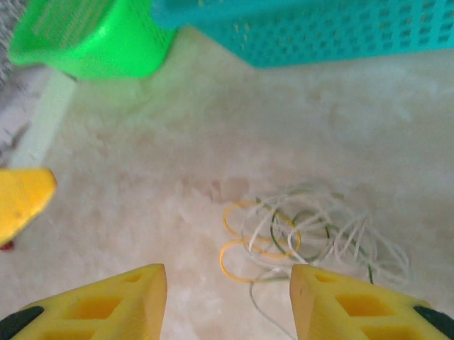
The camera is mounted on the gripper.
the teal basket at (272, 33) L/R of the fingertips: Right.
alignment offset from the tool axis to the green basket at (90, 39): Left by 13.3 centimetres / up by 7.3 centimetres.
tool-frame up/down offset to the teal basket at (272, 33): Up by 7.6 centimetres.
end effector advance needed to reach the teal basket at (272, 33): 15.9 centimetres.
axial distance tip to the green basket at (90, 39): 23.2 centimetres.
